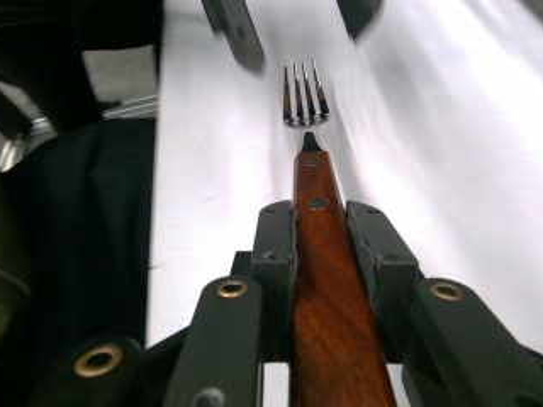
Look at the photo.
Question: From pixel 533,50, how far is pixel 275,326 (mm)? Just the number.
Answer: 248

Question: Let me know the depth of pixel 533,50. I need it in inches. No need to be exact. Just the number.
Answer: 9

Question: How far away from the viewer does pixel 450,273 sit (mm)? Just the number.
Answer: 159

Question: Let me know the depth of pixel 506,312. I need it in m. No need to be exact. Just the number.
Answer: 0.15

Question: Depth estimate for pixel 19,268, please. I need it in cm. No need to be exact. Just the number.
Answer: 23

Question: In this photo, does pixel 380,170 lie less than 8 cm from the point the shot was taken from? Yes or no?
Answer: No.

